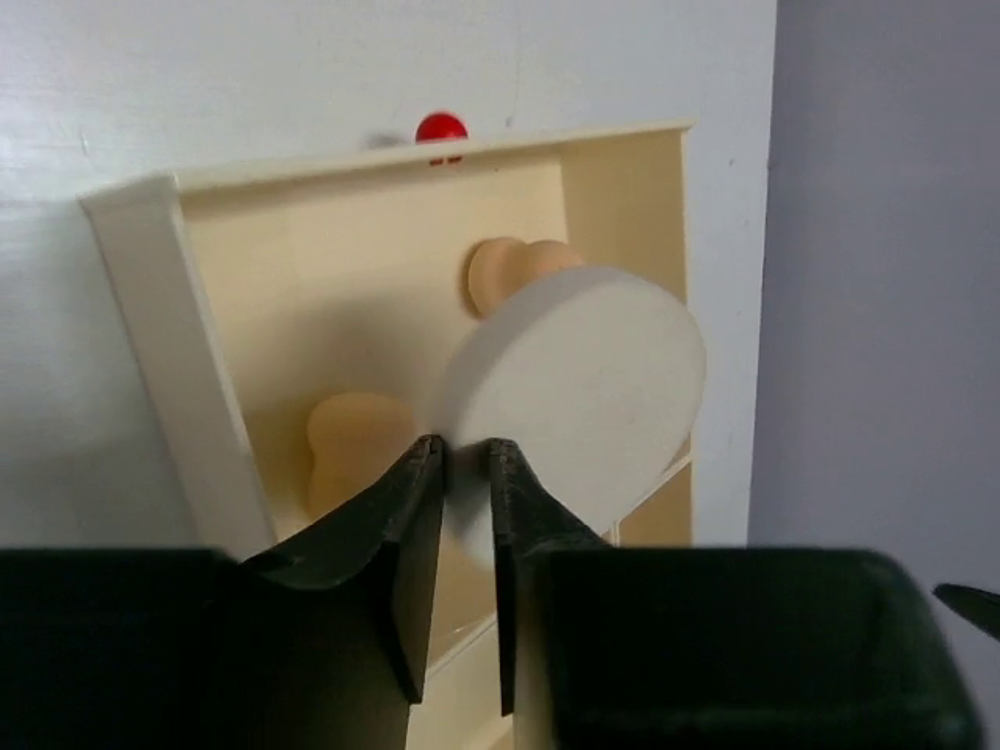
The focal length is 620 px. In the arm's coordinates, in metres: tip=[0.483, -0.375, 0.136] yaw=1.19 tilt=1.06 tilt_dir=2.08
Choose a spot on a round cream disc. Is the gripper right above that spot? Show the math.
Round cream disc: pixel (578, 383)
Where the gripper would land: (466, 449)
Offset right in the image ≈ 0.027 m
Offset up in the image ≈ 0.015 m
Image right, in the arm's axes = (cos(yaw), sin(yaw)) = (cos(1.19), sin(1.19)) = (0.372, 0.928)
Image up, in the arm's axes = (-sin(yaw), cos(yaw)) = (-0.928, 0.372)
Move = offset right × image right + offset up × image up = 0.027 × (0.372, 0.928) + 0.015 × (-0.928, 0.372) = (-0.004, 0.031) m
Goal = tip + move = (0.483, -0.375) + (-0.004, 0.031) = (0.479, -0.344) m
Length of the move = √((-0.004)² + 0.031²) = 0.031 m
Lined up (within 0.02 m)? 0.031 ≥ 0.02, so no
